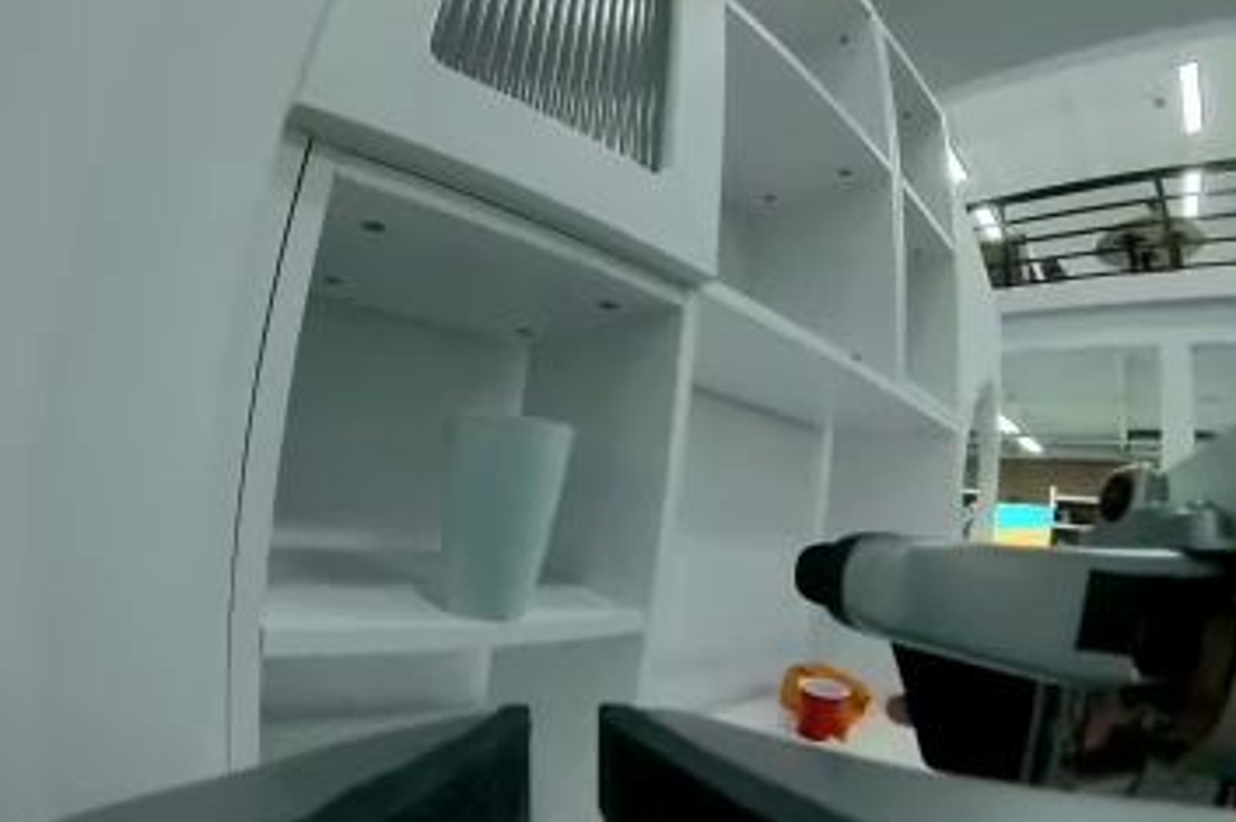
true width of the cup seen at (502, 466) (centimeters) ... 6.6
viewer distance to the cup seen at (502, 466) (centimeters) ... 29.3
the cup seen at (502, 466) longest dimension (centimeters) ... 11.8
